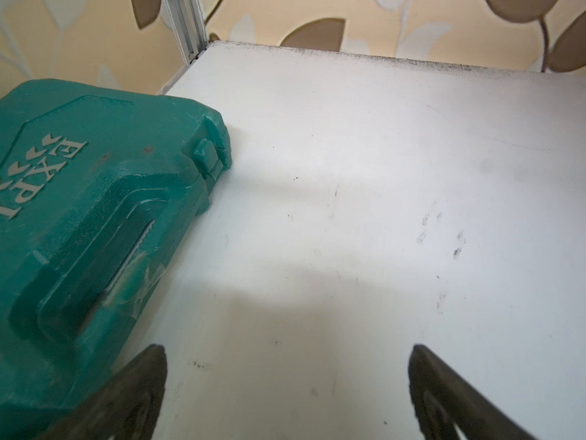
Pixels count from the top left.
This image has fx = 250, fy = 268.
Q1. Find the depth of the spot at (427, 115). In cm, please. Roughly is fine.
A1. 27 centimeters

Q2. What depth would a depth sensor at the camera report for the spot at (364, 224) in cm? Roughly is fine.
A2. 19 centimeters

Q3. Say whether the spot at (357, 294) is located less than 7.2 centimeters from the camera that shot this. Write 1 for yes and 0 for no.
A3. 0

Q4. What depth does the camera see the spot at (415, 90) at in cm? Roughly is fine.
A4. 30 centimeters

